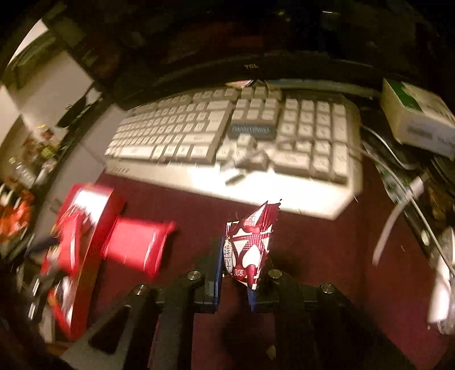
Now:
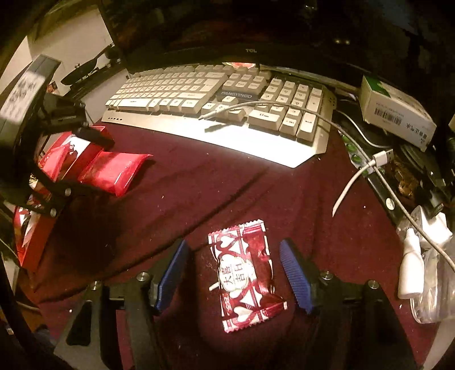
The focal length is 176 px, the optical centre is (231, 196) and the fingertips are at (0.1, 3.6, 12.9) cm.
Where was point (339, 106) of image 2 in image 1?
[363, 120]
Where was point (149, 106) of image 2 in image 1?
[154, 157]
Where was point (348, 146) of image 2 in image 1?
[382, 174]
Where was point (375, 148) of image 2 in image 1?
[408, 170]
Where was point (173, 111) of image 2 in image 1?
[183, 160]
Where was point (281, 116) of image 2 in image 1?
[309, 156]
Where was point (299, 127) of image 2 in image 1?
[331, 167]
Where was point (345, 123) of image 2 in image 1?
[373, 141]
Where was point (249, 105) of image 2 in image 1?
[271, 146]
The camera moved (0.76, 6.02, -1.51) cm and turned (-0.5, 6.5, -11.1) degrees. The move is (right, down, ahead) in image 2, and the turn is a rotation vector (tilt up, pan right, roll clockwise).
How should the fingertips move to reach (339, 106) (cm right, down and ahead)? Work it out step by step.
In image 1: (363, 120)
Lens distortion: too large to triangulate
Estimated depth: about 18.3 cm
Right of the camera: about 14.7 cm
Down from the camera: about -12.2 cm
From the fingertips = (right, down, depth) - fingertips = (14.7, -12.2, 18.3) - (0.1, 3.6, 12.9) = (14.6, -15.8, 5.4) cm
If I closed now, would that point be between the fingertips? no
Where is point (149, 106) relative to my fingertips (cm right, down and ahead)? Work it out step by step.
In image 1: (154, 157)
Lens distortion: too large to triangulate
Estimated depth: about 22.7 cm
Right of the camera: about -12.9 cm
Down from the camera: about -14.0 cm
From the fingertips = (right, down, depth) - fingertips = (-12.9, -14.0, 22.7) - (0.1, 3.6, 12.9) = (-13.0, -17.6, 9.8) cm
If I closed now, would that point be between the fingertips? no
